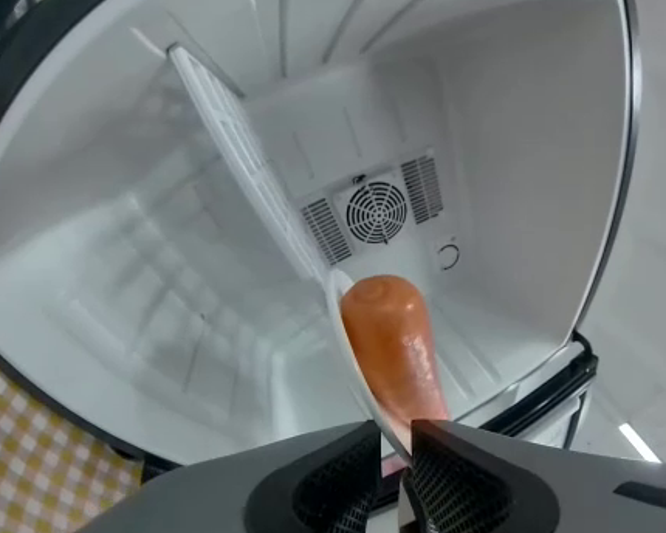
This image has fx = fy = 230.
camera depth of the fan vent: 29.6 cm
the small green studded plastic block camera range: not in view
